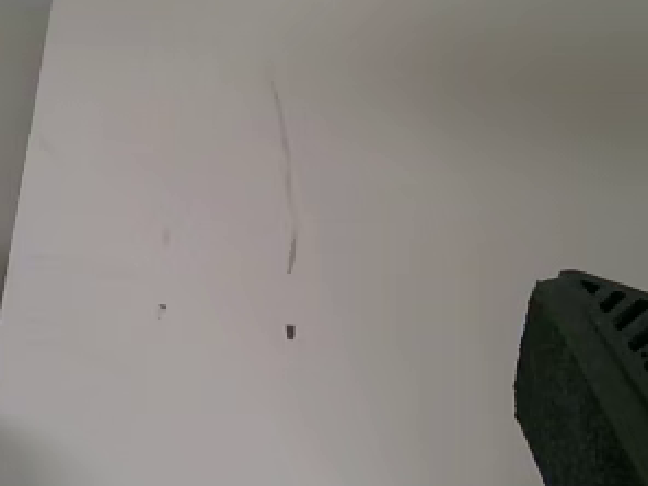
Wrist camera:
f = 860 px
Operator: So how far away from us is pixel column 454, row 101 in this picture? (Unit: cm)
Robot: About 42.6 centimeters.
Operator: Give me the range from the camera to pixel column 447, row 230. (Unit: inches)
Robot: About 16.1 inches.
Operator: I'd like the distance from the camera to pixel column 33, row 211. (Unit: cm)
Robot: About 37.8 centimeters.
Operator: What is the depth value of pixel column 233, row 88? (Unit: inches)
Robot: About 16.1 inches.
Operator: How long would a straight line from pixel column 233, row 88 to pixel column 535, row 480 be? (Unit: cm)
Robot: About 22.7 centimeters.
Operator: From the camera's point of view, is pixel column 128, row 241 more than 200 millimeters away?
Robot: Yes.
